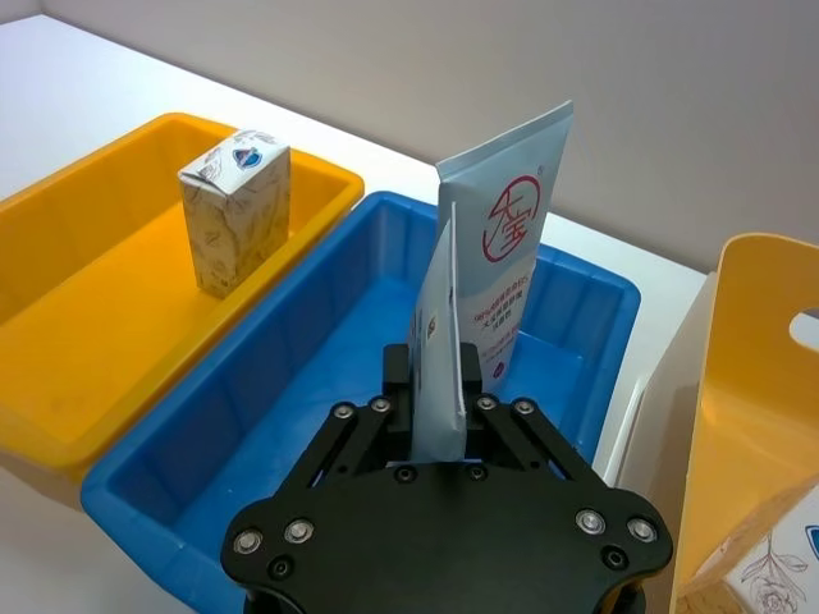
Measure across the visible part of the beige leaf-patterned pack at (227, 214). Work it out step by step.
True size: about 6.3 cm
Opposite edges: (186, 222), (289, 204)
Apparent size = sqrt((289 - 186)^2 + (222 - 204)^2) = 105 px
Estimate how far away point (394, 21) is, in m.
0.391
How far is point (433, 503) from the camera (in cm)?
11.8
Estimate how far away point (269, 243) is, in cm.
32.5
